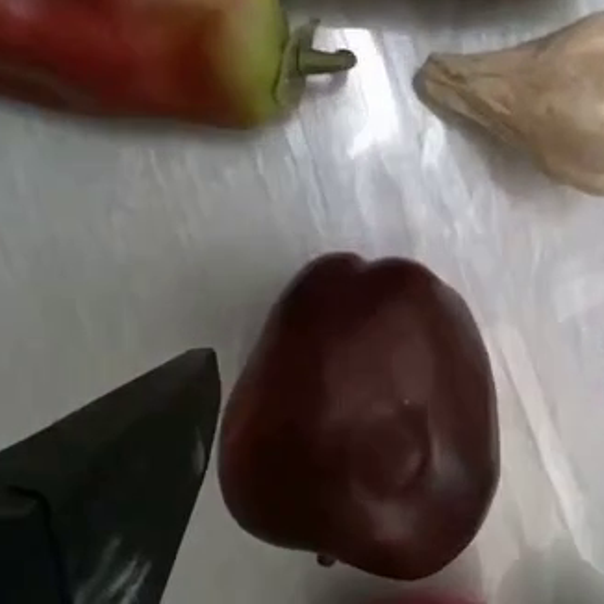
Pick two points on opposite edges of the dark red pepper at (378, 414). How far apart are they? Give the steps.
True size: about 5.7 cm
Edges: (244, 370), (499, 455)
Size in the image = sqrt((499 - 244)^2 + (455 - 370)^2) = 269 px
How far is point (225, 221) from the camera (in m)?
0.176
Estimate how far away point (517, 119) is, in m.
0.158
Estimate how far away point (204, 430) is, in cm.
9.7
